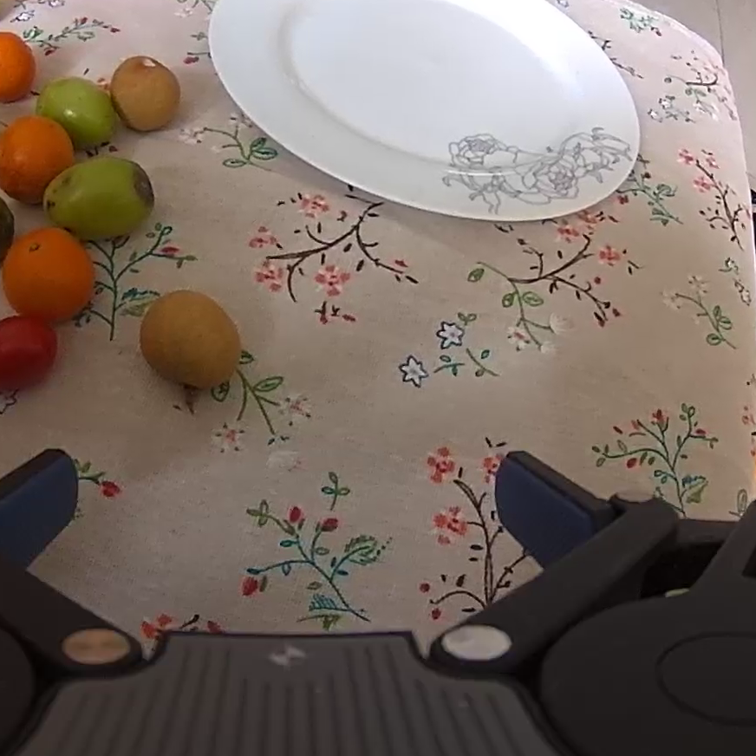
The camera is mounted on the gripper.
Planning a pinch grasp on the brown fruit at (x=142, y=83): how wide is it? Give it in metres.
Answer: 0.026 m
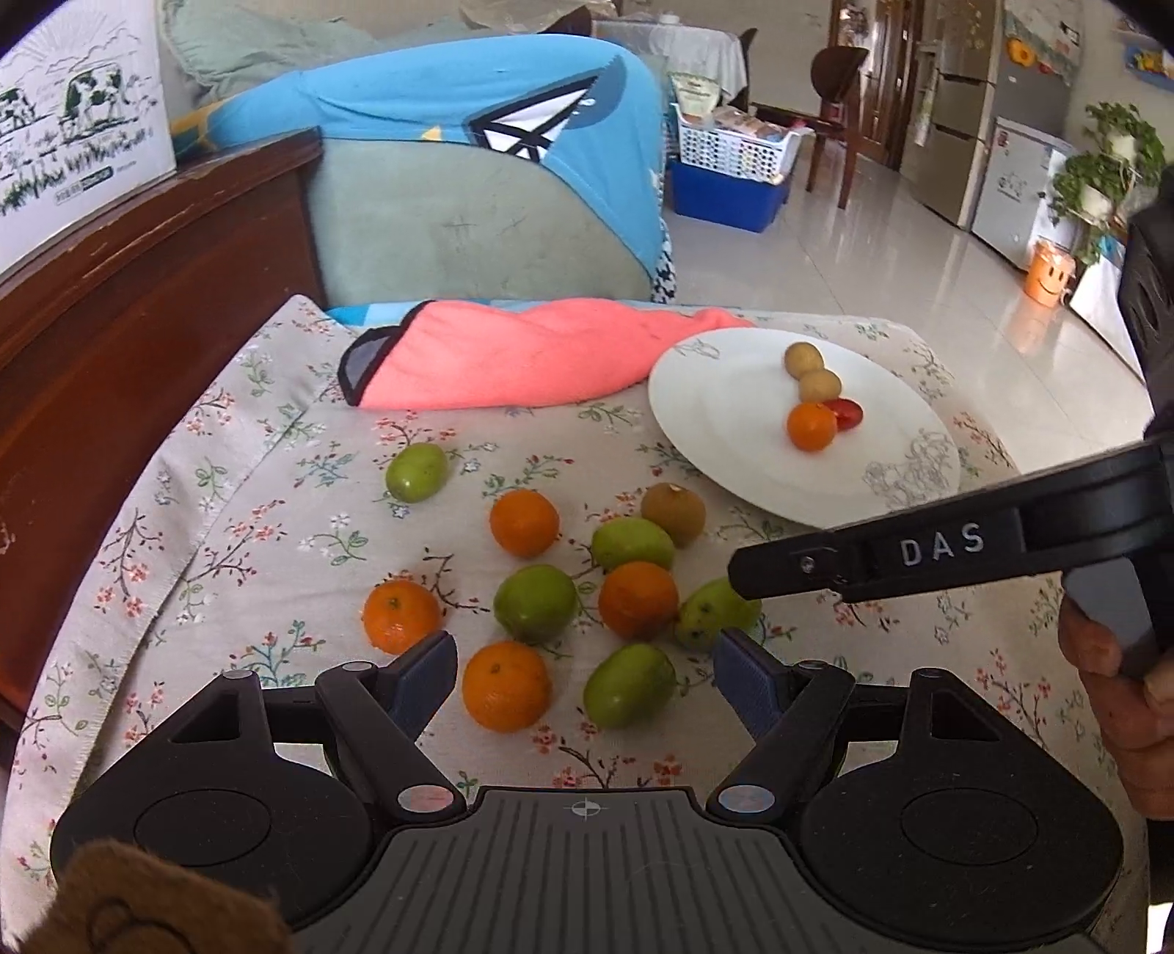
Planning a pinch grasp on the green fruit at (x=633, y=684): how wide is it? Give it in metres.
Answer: 0.036 m
